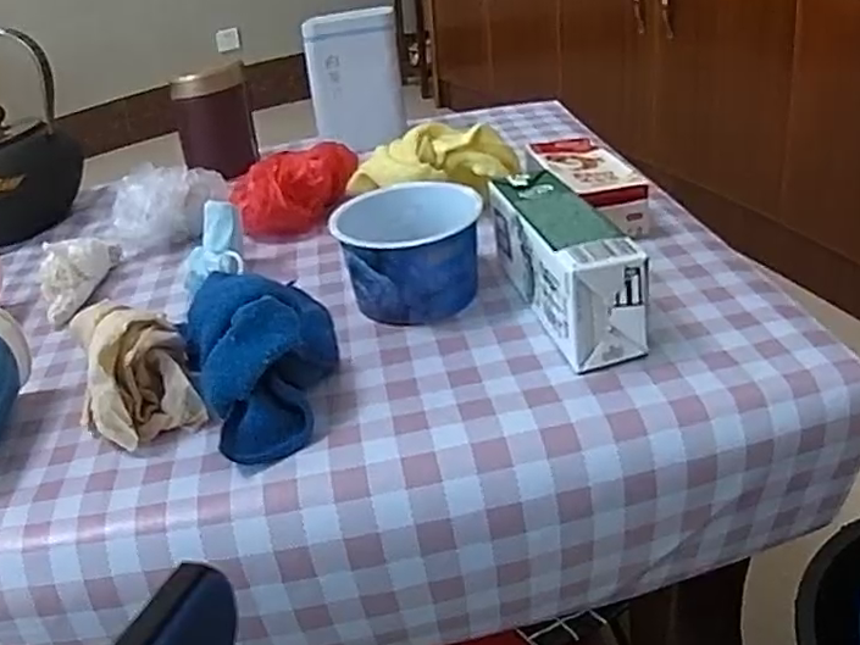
If someone who confuses left with right were asked to point at the object on the left here, which would they point at, the blue paper cup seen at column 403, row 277 or the maroon canister?
=> The blue paper cup.
Should a centred tool travel away from or towards the right side of the frame to grab the maroon canister?
=> Away from.
If the image is revealed gradually from the bottom up, which of the blue paper cup or the maroon canister appears last?
=> The maroon canister.
Stitching this image onto the right end of a panorama, would the black kettle sit nearer the stitch line than the far edge?
=> Yes.
Does a tool sliding straight from the blue paper cup to the black kettle move toward the image's right edge?
=> No.
Would the maroon canister need a longer hook than the blue paper cup to pull it in to the camera?
=> Yes.
